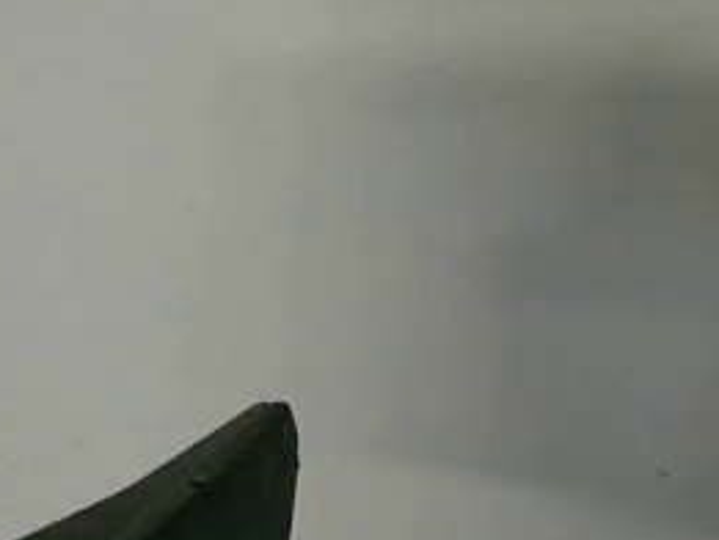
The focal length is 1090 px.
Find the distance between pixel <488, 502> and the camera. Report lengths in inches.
9.5 inches

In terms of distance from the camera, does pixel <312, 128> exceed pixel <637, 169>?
yes

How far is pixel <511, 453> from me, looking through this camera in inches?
9.2 inches

